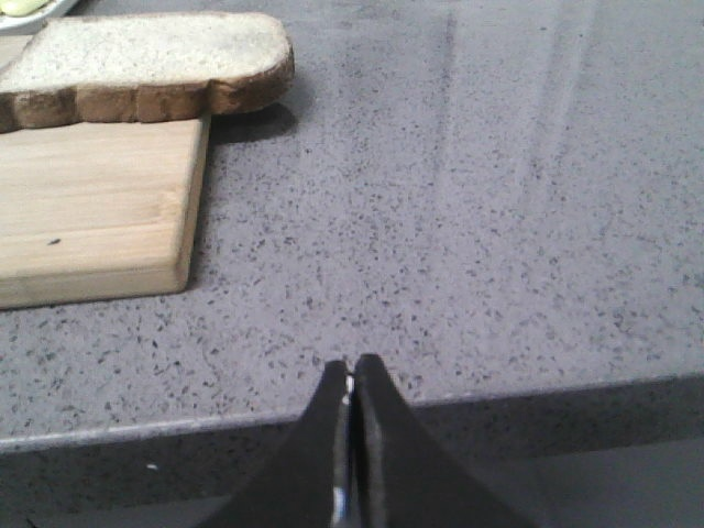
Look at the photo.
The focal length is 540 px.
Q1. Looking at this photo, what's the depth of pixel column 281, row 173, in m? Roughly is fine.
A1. about 0.25 metres

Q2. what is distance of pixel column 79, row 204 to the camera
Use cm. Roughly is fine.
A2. about 20 centimetres

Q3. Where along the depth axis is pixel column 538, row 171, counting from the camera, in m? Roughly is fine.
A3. about 0.25 metres

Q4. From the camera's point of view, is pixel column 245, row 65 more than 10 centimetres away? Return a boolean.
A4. true

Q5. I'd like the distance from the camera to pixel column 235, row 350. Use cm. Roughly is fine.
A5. about 17 centimetres

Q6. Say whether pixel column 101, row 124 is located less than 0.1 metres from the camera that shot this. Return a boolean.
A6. false

